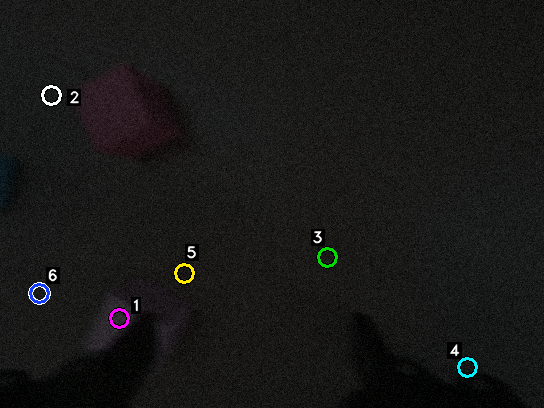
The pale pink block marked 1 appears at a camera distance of 295 mm.
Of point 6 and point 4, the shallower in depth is point 4.
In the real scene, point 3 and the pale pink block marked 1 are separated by 201 mm, point to point.
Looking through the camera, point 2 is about 355 mm away.
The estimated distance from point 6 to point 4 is 461 mm.
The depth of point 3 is 325 mm.
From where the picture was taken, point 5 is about 347 mm away.
